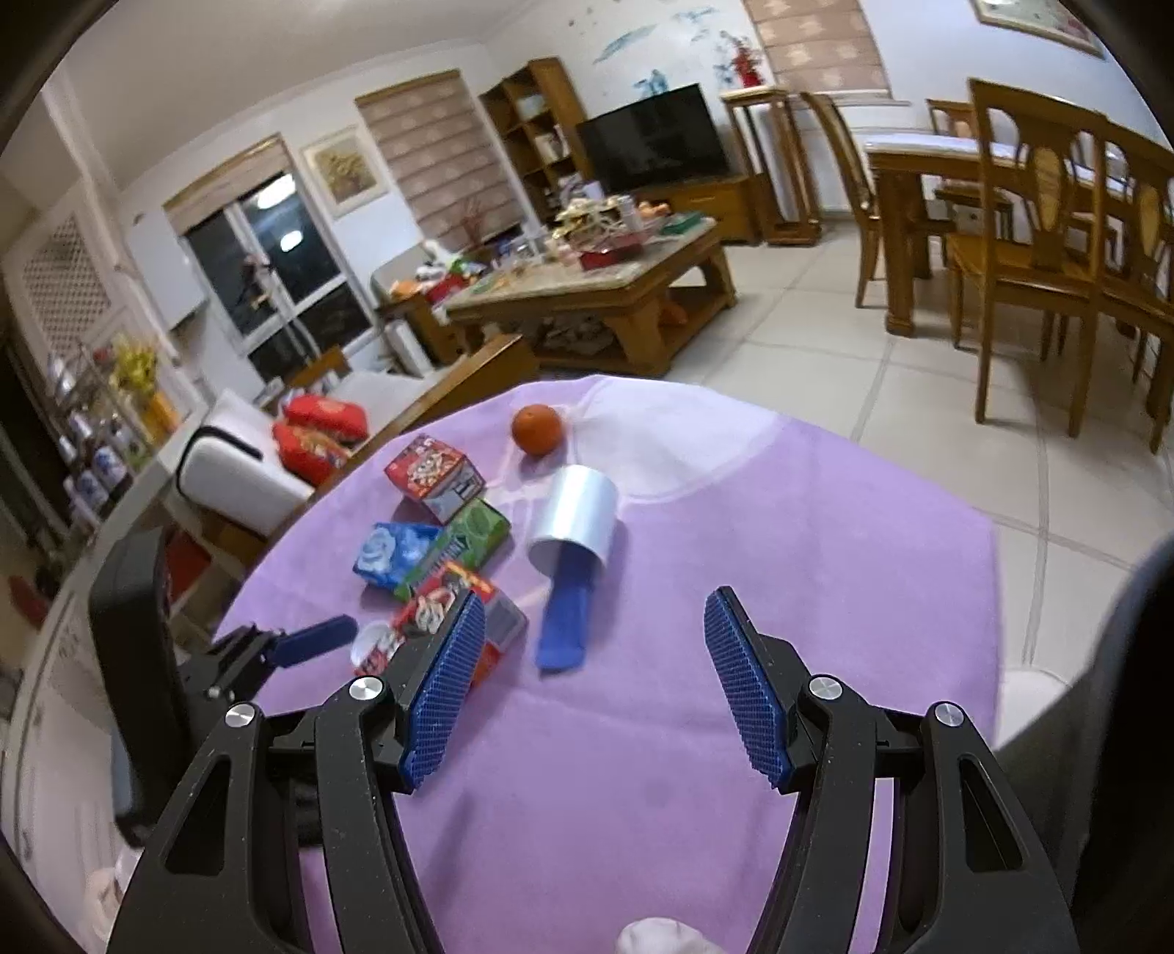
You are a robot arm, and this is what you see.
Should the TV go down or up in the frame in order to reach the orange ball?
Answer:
down
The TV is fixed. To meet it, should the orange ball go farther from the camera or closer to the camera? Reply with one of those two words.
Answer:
farther
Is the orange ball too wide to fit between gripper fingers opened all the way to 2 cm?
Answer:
yes
